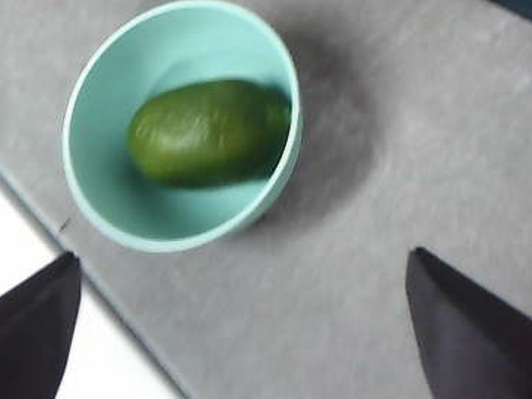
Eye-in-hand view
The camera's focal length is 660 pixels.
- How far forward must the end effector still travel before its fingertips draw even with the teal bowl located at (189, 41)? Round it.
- Looks like 23 cm.
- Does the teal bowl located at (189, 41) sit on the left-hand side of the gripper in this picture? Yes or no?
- Yes.
